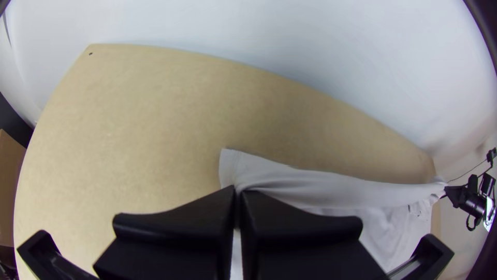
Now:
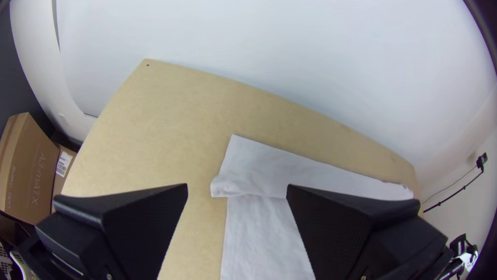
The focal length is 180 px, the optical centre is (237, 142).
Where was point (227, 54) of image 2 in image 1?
[208, 16]
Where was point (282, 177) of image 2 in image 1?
hidden
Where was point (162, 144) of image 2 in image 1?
[99, 206]
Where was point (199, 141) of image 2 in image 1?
[160, 194]
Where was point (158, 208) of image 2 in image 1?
on the gripper
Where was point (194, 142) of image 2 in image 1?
[153, 197]
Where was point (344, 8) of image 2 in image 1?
out of view
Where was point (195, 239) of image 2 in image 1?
out of view
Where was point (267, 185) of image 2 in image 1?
hidden
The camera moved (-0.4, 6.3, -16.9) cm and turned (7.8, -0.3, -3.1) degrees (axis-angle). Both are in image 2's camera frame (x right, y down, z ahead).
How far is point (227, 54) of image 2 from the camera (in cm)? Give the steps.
In image 1: (208, 16)
Lens distortion: too large to triangulate
Depth ≈ 37.8 cm
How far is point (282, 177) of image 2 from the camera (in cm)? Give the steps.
In image 1: hidden, so can't triangulate
Depth ≈ 31.5 cm
